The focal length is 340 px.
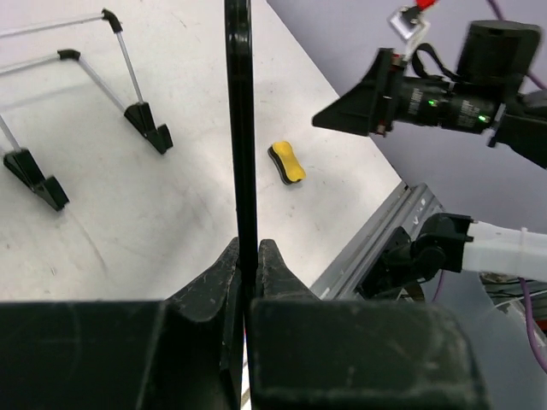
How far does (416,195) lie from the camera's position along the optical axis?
2.502 ft

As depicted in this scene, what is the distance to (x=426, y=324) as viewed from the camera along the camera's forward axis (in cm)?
3.3

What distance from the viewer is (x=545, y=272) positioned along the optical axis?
427 mm

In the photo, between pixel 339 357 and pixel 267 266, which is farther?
pixel 267 266

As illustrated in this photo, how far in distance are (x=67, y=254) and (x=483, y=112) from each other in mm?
476

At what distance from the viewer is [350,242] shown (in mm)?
574

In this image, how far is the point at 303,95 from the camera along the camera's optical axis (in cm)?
67.7

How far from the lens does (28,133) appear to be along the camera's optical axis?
0.36m

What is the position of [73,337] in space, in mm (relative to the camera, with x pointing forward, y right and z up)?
(33, -19, -13)

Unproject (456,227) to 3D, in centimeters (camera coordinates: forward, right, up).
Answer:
(49.2, 28.0, -2.9)

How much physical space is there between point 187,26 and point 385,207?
0.50m

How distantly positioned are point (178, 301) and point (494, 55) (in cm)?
41.8

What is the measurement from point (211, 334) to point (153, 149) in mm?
415

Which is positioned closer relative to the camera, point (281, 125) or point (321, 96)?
point (281, 125)

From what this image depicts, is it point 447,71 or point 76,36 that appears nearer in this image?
point 447,71

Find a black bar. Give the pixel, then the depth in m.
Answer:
(240, 128), 0.083 m

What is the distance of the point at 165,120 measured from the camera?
0.46m

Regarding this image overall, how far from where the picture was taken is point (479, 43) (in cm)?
35.0

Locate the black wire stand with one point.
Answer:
(139,114)
